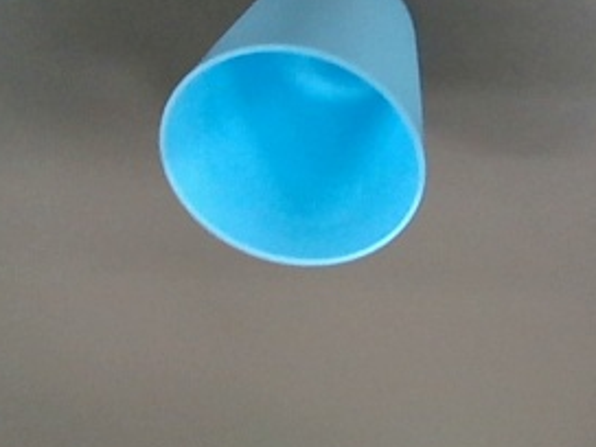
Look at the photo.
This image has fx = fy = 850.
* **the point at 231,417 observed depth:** 18.4 in.
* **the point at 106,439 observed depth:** 19.8 in.
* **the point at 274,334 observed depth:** 16.4 in.
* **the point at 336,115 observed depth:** 12.5 in.
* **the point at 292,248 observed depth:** 10.8 in.
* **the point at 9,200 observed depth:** 15.4 in.
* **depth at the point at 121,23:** 12.6 in.
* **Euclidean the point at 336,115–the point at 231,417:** 8.4 in.
